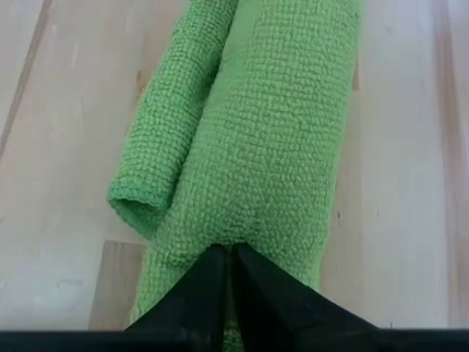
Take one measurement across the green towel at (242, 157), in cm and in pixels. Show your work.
Real size ≈ 6.3 cm
Edge pixels: (128, 139), (335, 173)
Apparent size = sqrt((335 - 128)^2 + (173 - 139)^2) = 210 px
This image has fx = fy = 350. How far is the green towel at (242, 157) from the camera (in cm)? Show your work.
Depth = focal length * real size / apparent size = 350 * 6.3 / 210 = 10.5 cm
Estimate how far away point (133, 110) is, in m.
0.122
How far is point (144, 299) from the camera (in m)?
0.099
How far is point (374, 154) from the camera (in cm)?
11.8
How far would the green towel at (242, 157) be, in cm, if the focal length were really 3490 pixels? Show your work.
Depth = focal length * real size / apparent size = 3490 * 6.3 / 210 = 104.7 cm
